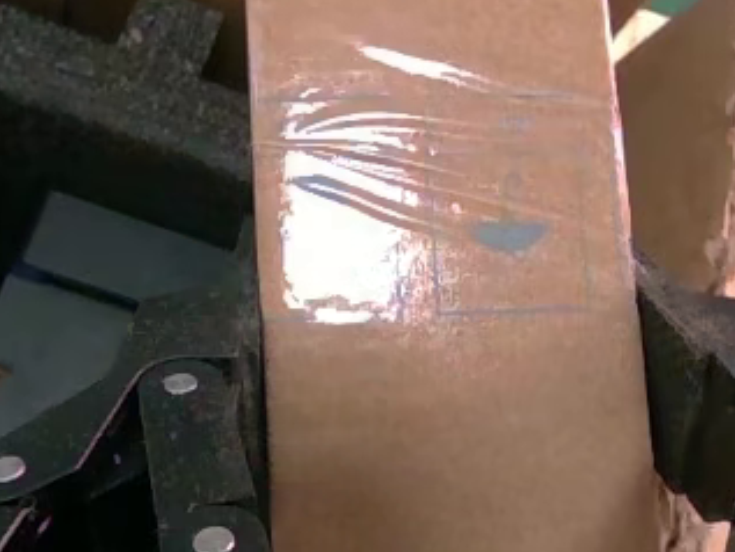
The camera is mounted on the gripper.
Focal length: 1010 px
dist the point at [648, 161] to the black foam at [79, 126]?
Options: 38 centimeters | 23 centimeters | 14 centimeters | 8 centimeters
23 centimeters
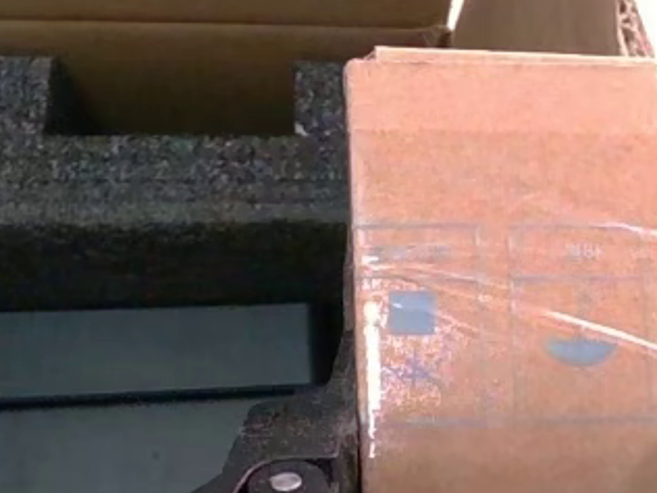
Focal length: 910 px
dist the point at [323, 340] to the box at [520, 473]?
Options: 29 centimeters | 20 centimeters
29 centimeters
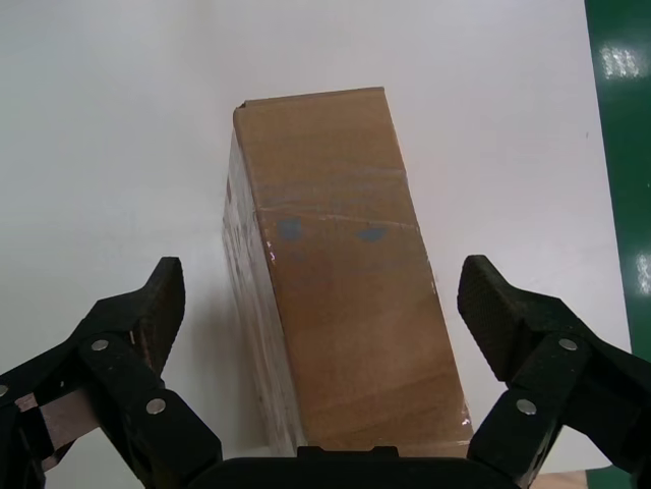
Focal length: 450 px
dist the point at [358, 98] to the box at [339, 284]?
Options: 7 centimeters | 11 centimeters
7 centimeters
